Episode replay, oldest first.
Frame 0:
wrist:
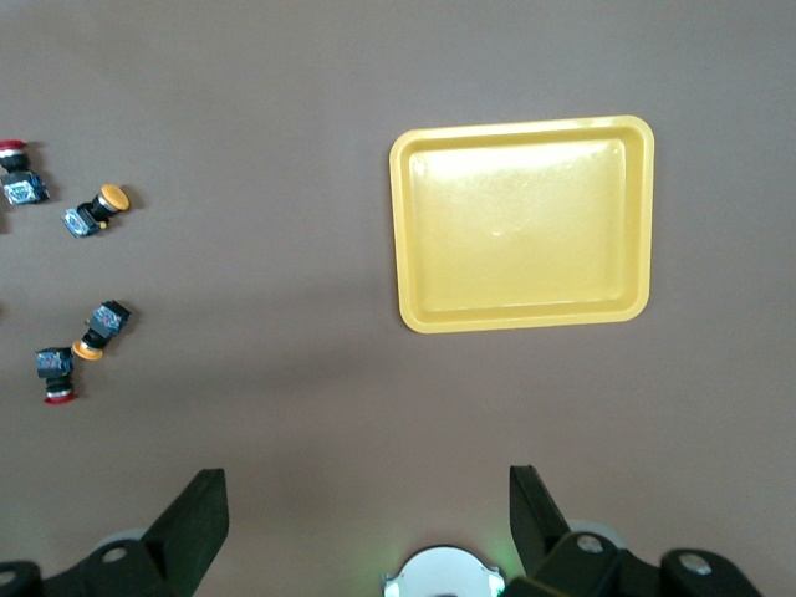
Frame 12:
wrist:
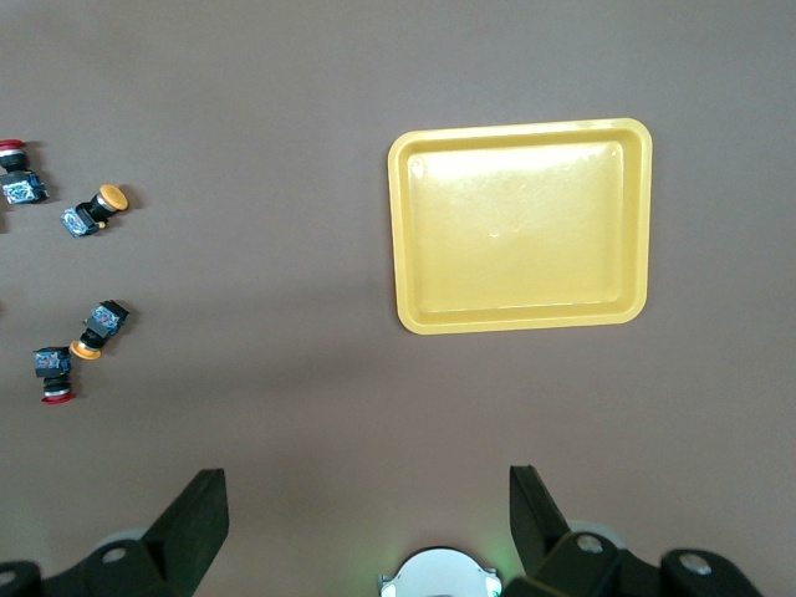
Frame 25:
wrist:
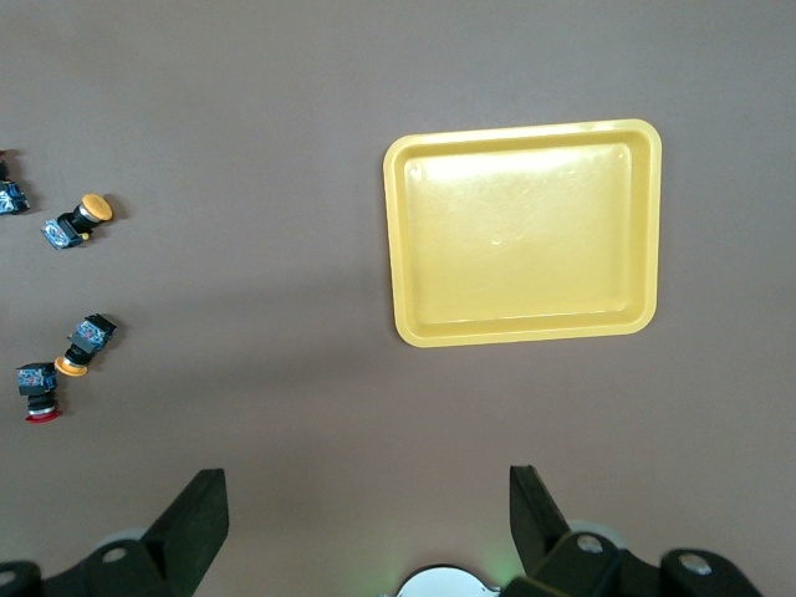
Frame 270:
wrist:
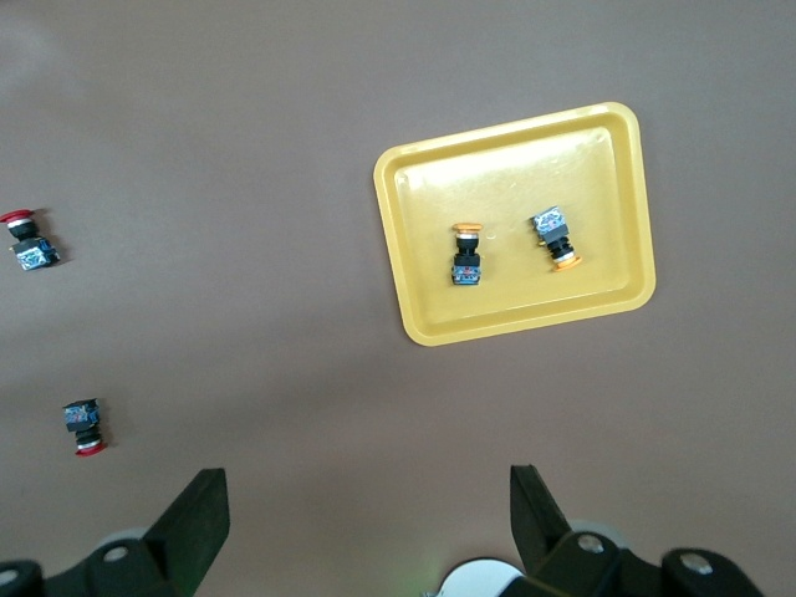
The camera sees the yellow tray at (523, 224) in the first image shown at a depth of 64.7 centimeters.
